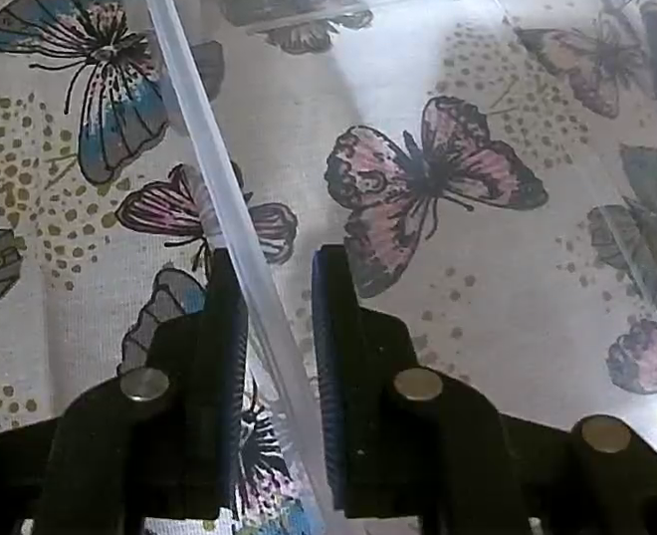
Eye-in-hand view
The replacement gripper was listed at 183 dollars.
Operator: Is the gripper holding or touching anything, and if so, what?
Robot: Nothing clearly gripped; a clear plastic edge is between its open jaws
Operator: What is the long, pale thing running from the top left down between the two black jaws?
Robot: It is a translucent, whitish strip that looks like the edge of a clear plastic object.
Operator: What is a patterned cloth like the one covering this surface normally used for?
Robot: Covering a table
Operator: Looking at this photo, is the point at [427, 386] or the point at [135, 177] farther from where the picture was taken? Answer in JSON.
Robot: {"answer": "point at [135, 177]"}
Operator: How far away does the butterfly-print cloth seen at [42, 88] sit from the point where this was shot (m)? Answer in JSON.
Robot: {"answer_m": 0.192}
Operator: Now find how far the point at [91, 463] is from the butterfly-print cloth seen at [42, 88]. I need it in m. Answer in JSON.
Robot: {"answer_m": 0.167}
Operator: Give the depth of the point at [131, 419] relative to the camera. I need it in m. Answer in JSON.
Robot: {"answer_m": 0.075}
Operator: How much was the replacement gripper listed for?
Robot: 183 dollars
